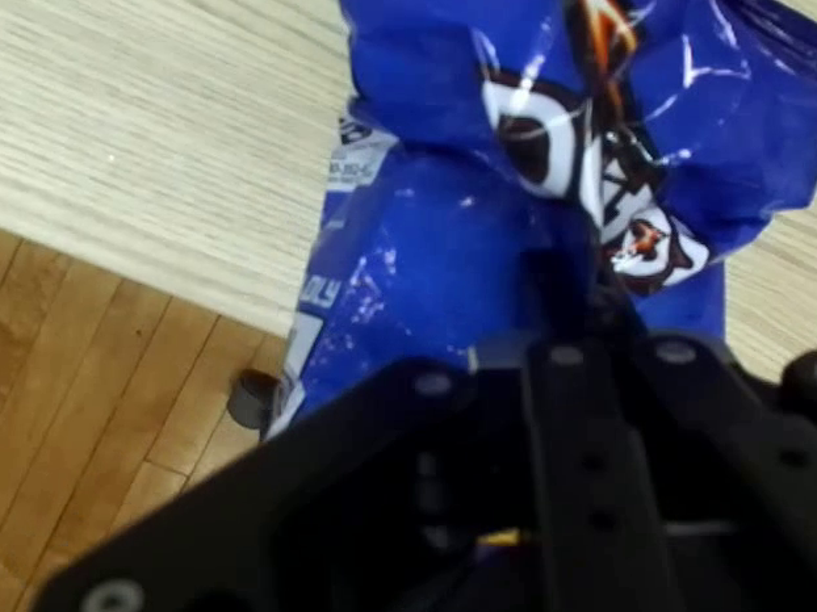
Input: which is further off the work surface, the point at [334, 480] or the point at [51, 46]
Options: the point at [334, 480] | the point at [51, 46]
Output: the point at [334, 480]
